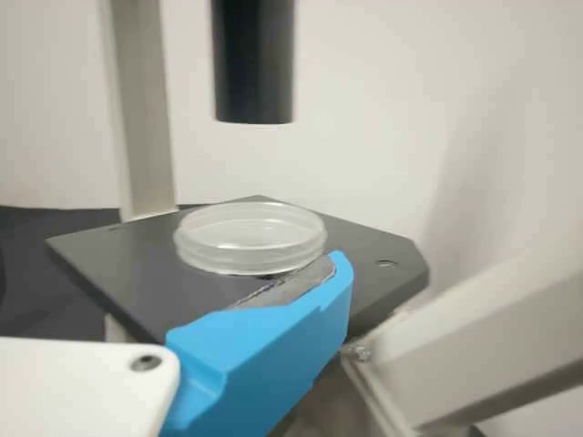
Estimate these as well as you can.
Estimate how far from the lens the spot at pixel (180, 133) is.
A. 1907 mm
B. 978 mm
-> B.
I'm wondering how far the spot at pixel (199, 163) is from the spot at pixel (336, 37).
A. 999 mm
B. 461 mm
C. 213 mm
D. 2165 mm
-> B.
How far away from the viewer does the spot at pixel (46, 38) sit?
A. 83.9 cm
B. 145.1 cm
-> A.
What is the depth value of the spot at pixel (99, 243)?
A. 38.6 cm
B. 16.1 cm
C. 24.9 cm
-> C.
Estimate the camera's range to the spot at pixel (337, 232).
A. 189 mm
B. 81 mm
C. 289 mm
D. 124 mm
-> C.
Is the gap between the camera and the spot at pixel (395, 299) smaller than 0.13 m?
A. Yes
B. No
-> B.
